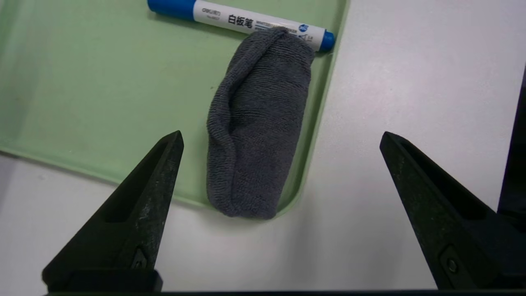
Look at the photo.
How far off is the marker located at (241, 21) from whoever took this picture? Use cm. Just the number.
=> 19.7
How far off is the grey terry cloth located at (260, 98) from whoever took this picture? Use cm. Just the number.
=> 16.0
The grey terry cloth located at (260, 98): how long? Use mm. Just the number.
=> 116
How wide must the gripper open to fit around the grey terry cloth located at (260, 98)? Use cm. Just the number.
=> 5.7
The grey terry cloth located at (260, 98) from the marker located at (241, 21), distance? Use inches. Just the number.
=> 3.0
